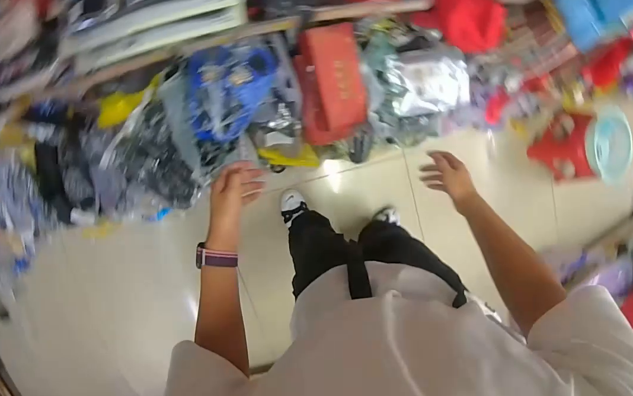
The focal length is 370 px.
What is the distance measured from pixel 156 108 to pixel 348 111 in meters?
0.557

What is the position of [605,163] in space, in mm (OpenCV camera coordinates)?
(1282, -116, 1248)

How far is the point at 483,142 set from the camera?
1591mm

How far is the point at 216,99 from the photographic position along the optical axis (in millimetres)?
879

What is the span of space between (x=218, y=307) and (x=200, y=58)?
66.6 cm

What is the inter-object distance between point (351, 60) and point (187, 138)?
1.616 feet

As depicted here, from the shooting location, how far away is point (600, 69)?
980 millimetres

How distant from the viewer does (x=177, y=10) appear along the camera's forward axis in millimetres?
460

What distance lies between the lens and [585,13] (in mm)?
512

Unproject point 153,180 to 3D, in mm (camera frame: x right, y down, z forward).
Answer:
(-478, -38, 989)

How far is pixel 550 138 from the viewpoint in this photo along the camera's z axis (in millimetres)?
1555

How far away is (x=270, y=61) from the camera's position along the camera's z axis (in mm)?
895

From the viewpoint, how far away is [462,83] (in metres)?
0.986

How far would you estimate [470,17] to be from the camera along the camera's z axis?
661 mm

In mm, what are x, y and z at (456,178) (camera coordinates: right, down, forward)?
(241, -32, 599)

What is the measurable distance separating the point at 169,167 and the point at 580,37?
1.100 metres
